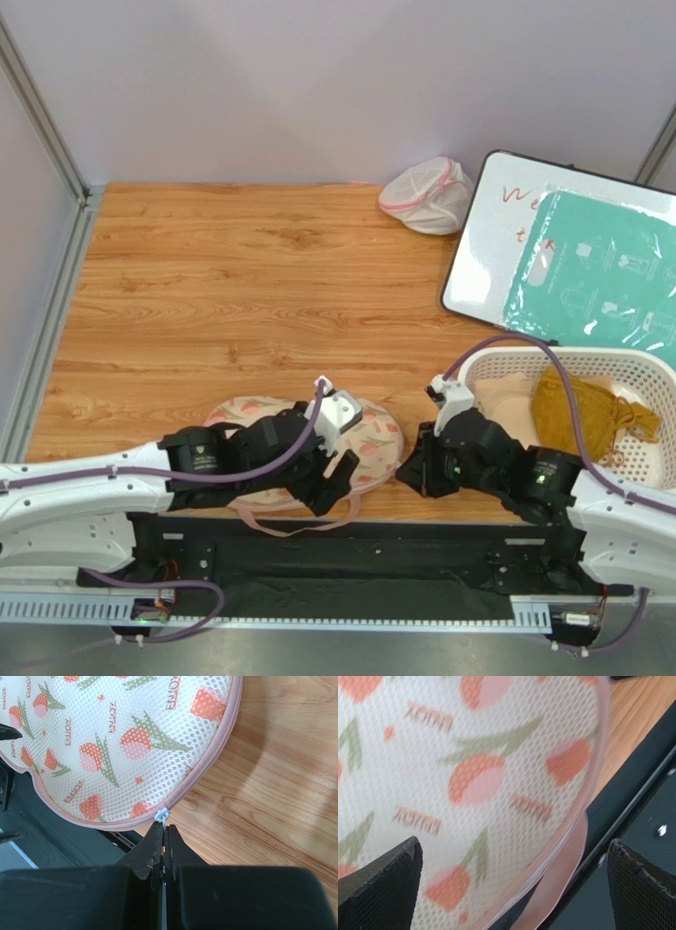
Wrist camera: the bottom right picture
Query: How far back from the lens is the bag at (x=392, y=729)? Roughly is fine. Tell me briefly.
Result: Maybe 0.19 m.
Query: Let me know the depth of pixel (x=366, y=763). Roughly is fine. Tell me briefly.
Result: Somewhere near 0.19 m.
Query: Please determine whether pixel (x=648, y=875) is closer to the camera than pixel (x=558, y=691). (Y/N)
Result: Y
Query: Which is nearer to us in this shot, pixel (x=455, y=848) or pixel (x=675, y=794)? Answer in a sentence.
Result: Pixel (x=455, y=848) is closest.
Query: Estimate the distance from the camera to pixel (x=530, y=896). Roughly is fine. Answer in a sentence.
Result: The camera is 0.25 m from pixel (x=530, y=896).
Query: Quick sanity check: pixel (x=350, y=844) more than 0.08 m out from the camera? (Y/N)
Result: Y
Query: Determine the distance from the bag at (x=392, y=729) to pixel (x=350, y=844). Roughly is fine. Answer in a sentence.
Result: They're about 0.06 m apart.
